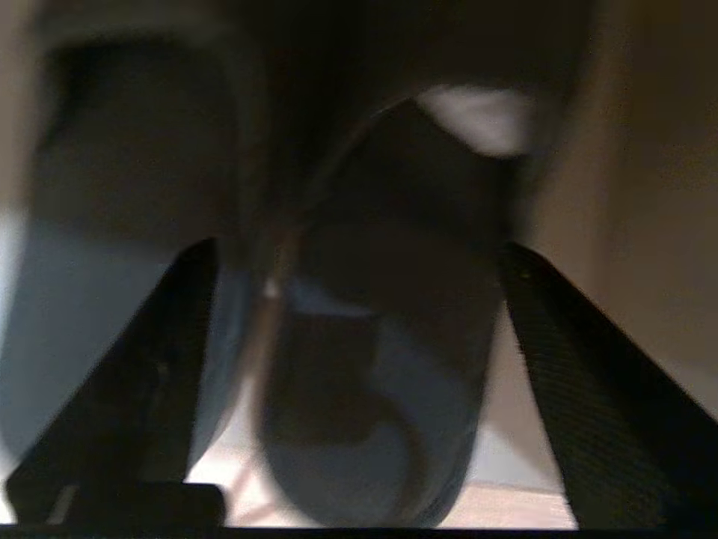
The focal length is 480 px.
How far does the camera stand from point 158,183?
0.151 m

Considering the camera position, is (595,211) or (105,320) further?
(595,211)

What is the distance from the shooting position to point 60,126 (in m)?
0.149

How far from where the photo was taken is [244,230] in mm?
148

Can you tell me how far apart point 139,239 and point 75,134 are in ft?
0.134

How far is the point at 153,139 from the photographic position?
0.152m

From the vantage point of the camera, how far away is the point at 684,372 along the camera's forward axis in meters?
0.159

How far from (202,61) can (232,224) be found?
0.056 metres

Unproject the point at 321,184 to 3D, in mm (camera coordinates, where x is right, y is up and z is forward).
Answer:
(-13, 29, 167)

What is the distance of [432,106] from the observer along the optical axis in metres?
0.177

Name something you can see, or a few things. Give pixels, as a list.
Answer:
- slippers [367, 389]

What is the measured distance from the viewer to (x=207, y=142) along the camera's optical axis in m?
0.154

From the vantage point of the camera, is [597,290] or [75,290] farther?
[597,290]

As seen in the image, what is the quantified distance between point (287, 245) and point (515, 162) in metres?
0.092

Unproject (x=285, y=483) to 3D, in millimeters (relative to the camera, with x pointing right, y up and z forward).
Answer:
(-22, -64, 143)

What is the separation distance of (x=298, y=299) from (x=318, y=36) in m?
0.095

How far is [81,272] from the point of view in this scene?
0.483 ft
